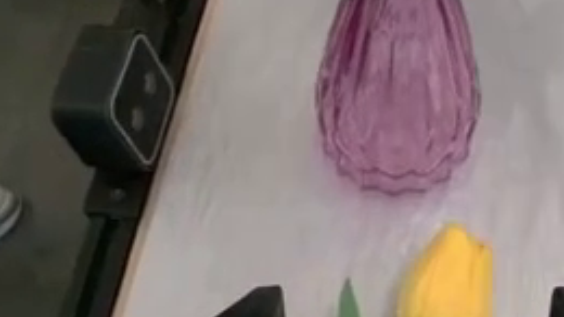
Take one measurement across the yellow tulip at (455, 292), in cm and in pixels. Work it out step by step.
Real span ~ 3.4 cm
Edges: (400, 292), (491, 292)
Apparent span = 491 - 400 = 91 px
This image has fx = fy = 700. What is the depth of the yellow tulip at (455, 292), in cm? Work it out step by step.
Distance from the camera = focal length * real span / apparent span = 700 * 3.4 / 91 = 26.2 cm
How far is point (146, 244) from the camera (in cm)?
30.6
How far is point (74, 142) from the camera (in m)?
0.29
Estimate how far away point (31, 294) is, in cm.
129.0
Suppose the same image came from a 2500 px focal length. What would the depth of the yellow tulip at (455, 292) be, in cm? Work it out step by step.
Distance from the camera = focal length * real span / apparent span = 2500 * 3.4 / 91 = 93.4 cm
